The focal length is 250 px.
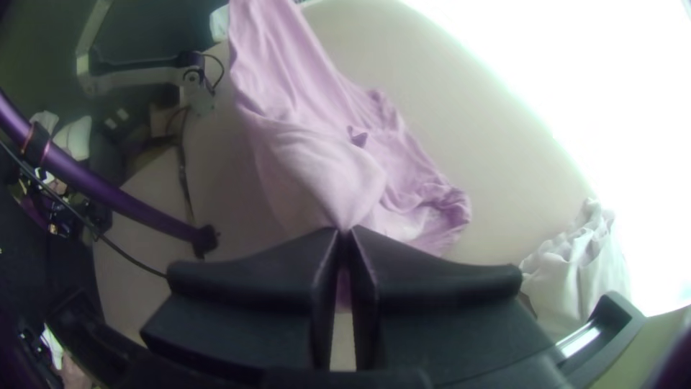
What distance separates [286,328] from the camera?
1.34 inches

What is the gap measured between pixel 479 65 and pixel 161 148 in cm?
81.1

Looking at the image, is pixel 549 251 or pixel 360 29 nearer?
pixel 549 251

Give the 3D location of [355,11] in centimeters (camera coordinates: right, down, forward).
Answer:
(2.8, -47.7, 66.4)

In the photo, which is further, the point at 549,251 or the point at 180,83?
the point at 180,83

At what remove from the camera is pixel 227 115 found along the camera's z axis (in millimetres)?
498

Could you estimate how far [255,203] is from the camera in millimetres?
398

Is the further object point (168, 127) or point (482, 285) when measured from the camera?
point (168, 127)

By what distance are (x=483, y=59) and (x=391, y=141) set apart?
1.296 ft

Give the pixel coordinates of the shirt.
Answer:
[309,145]

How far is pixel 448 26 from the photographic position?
0.622 meters

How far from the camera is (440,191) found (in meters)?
0.350

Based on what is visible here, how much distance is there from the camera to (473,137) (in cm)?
42.5

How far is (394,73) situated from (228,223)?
45.1cm

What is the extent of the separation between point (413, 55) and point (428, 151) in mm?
274

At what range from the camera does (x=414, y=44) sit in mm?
565

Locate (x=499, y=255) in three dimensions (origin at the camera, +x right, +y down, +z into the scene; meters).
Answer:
(0.246, 0.144, 0.321)

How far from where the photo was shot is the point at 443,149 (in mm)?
417
